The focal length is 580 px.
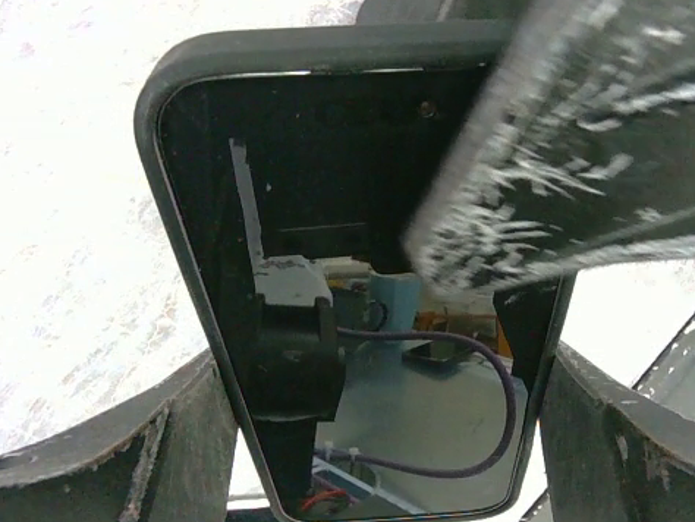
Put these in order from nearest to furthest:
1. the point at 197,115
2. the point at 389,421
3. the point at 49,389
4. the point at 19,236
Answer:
the point at 197,115
the point at 389,421
the point at 49,389
the point at 19,236

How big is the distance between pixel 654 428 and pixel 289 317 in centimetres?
6.7

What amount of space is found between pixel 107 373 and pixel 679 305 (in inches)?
13.91

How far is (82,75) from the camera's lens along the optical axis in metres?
0.363

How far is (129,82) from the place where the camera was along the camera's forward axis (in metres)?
0.365

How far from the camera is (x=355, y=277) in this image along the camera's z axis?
0.106 meters

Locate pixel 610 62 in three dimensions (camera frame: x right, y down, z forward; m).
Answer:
(0.030, -0.023, 0.064)

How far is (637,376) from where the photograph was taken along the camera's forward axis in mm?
347

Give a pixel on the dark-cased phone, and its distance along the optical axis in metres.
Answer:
(318, 222), 0.098 metres

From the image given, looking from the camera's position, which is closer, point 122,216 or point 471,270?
point 471,270

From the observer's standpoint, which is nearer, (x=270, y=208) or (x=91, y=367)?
(x=270, y=208)

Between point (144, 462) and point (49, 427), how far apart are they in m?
0.259

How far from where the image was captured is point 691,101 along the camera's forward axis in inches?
2.55

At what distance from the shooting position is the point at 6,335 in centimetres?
31.8

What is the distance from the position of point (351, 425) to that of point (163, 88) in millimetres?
85

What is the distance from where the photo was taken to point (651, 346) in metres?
0.353

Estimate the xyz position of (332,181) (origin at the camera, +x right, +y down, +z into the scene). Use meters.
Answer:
(-0.002, -0.013, 0.093)

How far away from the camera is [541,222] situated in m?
0.079
